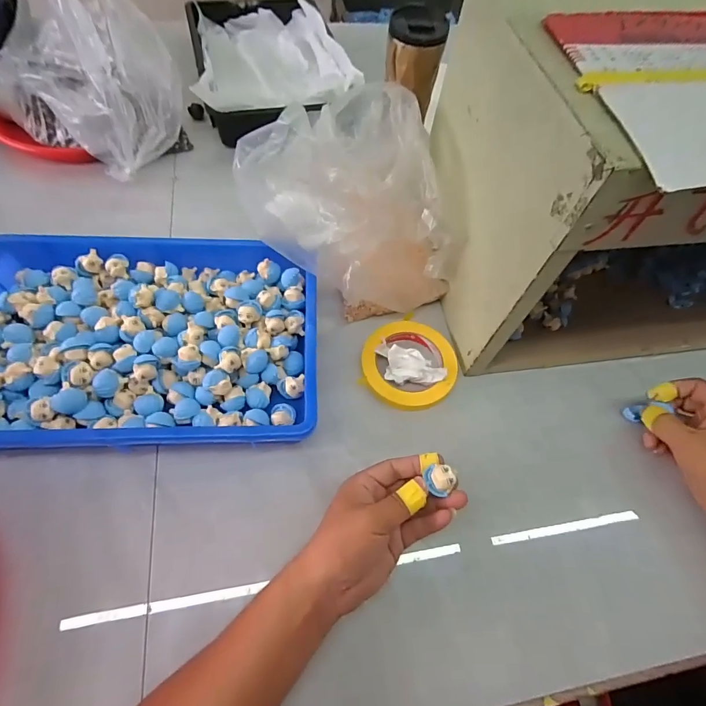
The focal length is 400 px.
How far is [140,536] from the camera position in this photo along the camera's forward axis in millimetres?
375

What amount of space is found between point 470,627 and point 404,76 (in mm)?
635

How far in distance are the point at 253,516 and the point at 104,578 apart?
0.134m

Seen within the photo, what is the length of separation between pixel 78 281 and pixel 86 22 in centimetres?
30.6

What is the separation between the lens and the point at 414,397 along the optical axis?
0.456m

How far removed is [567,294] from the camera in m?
0.519

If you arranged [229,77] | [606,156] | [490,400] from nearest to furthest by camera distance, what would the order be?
[606,156] < [490,400] < [229,77]

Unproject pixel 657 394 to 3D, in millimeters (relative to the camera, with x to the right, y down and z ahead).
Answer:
(331, 46, 441)

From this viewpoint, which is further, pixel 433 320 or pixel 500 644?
pixel 433 320

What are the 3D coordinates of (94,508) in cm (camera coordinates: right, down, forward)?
(-24.6, 14.8, 38.5)

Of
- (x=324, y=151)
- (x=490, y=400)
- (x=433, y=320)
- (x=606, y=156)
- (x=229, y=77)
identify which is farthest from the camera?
(x=229, y=77)

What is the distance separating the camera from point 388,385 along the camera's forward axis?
17.97 inches

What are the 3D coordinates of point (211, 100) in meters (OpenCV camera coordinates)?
(-0.205, -0.367, 0.587)

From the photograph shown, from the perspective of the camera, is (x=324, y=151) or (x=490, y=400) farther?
(x=490, y=400)

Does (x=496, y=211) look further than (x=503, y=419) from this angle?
No

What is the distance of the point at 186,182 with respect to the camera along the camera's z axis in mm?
608

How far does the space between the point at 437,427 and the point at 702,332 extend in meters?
0.382

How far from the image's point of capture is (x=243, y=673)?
0.282 metres

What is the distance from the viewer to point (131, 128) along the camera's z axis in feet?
1.855

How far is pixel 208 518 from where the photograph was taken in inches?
15.24

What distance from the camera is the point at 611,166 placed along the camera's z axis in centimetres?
24.6

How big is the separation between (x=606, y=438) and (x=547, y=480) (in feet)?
0.313

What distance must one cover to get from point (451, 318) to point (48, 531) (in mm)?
471
